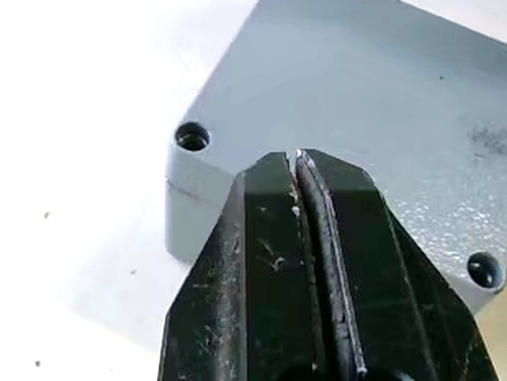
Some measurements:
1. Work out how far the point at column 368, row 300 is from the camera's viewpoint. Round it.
0.07 metres
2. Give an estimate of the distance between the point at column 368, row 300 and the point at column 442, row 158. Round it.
0.09 metres
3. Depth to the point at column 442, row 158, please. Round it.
0.15 metres
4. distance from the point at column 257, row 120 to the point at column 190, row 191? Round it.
0.02 metres
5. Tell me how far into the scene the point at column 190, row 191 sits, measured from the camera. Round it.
0.15 metres
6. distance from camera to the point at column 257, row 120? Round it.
0.15 metres
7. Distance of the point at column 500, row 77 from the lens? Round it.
0.16 metres
